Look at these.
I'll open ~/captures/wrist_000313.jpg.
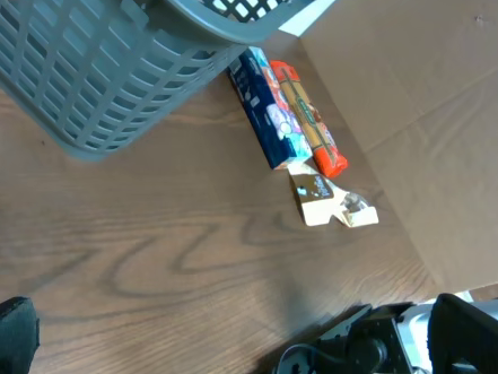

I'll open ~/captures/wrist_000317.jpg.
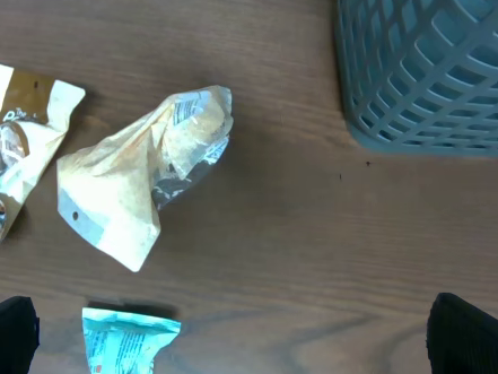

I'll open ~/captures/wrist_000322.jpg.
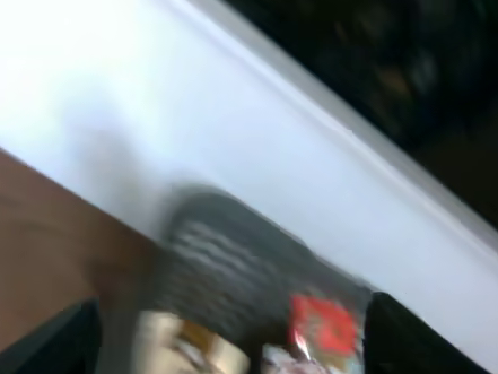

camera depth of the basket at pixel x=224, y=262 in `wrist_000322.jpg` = 44.2 centimeters.
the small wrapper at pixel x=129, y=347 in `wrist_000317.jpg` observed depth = 27.8 centimeters.
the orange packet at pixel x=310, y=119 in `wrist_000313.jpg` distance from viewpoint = 84.6 centimeters.
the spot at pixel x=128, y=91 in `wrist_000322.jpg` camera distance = 45.1 centimeters.
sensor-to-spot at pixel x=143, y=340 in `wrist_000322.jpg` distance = 47.0 centimeters.
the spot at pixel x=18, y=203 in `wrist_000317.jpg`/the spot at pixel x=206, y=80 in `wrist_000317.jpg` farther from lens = The spot at pixel x=206, y=80 in `wrist_000317.jpg`.
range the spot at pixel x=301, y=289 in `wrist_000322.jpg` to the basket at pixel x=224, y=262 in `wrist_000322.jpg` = 10.4 centimeters.
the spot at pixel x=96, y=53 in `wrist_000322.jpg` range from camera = 42.1 centimeters.
